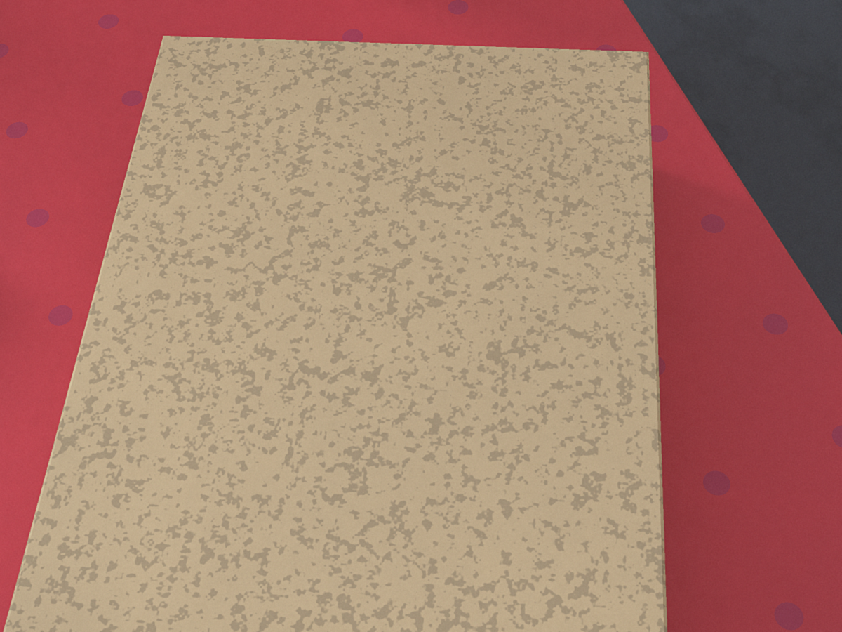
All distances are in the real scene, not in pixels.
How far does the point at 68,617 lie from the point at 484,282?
130mm

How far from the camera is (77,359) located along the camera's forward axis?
30.8 cm

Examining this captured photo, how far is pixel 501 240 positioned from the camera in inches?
12.75

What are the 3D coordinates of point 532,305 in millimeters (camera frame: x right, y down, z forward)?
(29, -3, 312)

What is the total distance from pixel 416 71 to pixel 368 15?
9.4 cm

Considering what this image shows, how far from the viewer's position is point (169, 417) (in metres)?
0.298

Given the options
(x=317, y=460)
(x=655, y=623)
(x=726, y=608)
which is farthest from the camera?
(x=726, y=608)

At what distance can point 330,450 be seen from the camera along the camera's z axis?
0.292 metres

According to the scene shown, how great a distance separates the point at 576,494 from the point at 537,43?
0.203 m

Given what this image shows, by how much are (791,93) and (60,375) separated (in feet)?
3.329

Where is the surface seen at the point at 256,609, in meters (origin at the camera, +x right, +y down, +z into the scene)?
(-0.037, 0.065, 0.271)

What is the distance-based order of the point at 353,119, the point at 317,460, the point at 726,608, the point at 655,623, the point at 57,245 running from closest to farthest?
the point at 655,623 < the point at 317,460 < the point at 726,608 < the point at 353,119 < the point at 57,245

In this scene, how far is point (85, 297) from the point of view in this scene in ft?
1.243

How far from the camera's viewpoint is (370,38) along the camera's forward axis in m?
0.436

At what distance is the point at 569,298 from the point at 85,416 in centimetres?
12.5

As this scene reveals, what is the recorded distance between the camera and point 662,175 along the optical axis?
39.8 cm

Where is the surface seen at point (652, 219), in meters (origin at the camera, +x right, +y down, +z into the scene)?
(0.062, -0.026, 0.327)

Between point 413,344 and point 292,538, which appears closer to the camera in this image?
point 292,538

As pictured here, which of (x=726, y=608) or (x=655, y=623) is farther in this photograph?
(x=726, y=608)

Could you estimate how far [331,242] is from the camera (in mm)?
325

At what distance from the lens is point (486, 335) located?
30.8 centimetres

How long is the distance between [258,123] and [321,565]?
13.6 cm

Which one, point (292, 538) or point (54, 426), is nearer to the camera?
point (292, 538)
